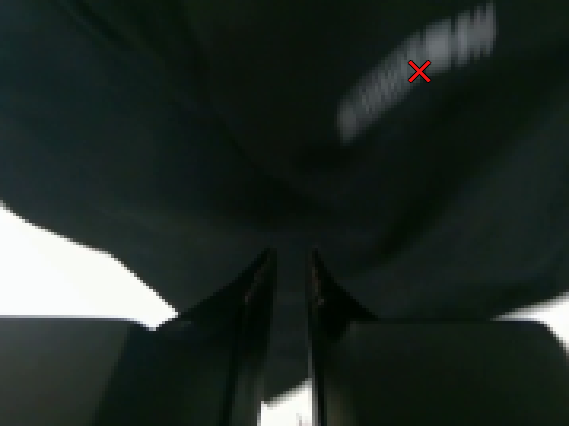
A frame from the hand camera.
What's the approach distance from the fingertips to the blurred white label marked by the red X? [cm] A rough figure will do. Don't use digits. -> Five centimetres.
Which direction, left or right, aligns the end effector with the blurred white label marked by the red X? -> Right.
